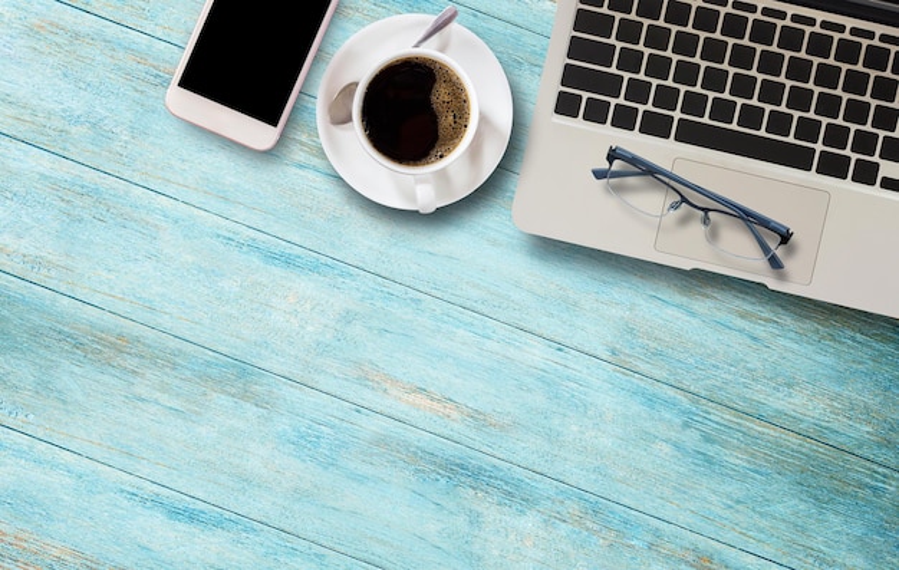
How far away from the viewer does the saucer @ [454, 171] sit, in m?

Roughly 0.985 meters.

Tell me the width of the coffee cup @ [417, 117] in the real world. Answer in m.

Roughly 0.085 meters.

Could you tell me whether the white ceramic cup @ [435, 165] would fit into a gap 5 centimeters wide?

Nope.

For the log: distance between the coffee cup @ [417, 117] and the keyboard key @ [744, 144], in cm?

Roughly 22.0 centimeters.

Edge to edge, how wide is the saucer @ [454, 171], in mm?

Roughly 133 millimeters.

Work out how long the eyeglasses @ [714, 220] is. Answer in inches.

Roughly 5.6 inches.

